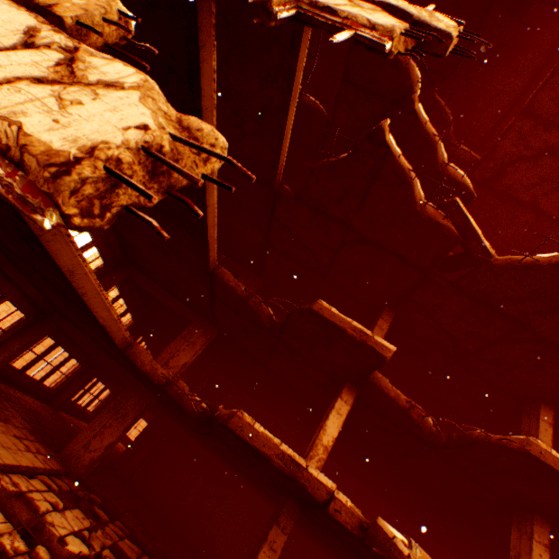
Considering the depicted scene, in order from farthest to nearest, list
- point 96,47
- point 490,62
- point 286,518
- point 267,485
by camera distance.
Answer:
point 490,62 → point 267,485 → point 286,518 → point 96,47

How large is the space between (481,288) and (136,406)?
10473mm

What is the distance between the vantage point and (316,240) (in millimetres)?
9363

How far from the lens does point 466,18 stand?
8637 millimetres

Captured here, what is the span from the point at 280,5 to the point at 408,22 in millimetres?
1263

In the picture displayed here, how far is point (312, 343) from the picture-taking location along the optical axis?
7.78m

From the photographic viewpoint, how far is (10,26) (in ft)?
4.11

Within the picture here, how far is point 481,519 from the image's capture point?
347 inches

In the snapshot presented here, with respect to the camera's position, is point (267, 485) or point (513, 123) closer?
point (267, 485)

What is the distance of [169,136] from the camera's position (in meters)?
1.02

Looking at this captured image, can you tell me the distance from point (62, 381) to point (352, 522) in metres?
14.6

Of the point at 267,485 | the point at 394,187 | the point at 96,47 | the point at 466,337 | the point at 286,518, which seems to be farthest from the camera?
the point at 466,337

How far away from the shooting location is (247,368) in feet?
39.5

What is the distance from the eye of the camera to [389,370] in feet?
38.3

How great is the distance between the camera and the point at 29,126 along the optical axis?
892 millimetres

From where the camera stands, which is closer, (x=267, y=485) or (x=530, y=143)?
(x=267, y=485)

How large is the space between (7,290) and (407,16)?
450 inches

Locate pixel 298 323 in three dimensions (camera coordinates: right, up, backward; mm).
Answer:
(500, -1128, -7454)

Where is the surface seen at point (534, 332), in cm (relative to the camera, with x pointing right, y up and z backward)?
(635, -131, -726)

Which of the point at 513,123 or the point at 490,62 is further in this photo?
the point at 490,62

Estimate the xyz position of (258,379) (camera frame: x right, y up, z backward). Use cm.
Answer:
(-89, -418, -1214)

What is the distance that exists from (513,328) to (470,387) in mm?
3285

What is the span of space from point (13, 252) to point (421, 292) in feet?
34.0
